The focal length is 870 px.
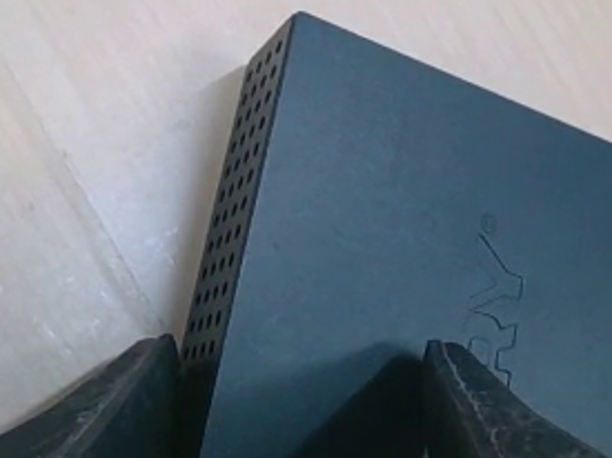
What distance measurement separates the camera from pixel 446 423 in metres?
0.118

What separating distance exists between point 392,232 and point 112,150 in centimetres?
5.3

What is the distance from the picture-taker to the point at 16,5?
0.158 m

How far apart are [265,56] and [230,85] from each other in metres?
0.018

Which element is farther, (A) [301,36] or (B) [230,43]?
(B) [230,43]

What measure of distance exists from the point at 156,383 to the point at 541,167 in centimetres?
8.1

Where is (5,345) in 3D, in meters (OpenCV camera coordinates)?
(-0.050, 0.020, 0.146)

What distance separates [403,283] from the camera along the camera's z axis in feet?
0.480

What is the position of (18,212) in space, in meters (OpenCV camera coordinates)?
(-0.049, -0.003, 0.151)

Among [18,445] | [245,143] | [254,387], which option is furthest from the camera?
[245,143]

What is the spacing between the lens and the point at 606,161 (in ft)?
0.551

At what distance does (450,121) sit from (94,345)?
7.4cm

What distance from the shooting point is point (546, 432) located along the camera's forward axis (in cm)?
9.8

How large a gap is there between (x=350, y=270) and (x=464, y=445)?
46 mm

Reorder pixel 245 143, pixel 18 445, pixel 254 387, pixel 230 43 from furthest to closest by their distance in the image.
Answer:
pixel 230 43 > pixel 245 143 > pixel 254 387 > pixel 18 445

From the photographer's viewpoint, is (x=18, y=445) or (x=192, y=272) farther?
(x=192, y=272)

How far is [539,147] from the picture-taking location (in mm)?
163

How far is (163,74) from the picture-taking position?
0.547 ft

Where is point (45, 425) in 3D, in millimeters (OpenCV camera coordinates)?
(-31, 24, 105)

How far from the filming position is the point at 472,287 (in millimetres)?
151

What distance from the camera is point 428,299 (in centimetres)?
14.7

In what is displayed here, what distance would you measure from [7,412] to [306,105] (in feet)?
0.232

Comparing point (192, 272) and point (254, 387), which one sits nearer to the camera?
point (254, 387)
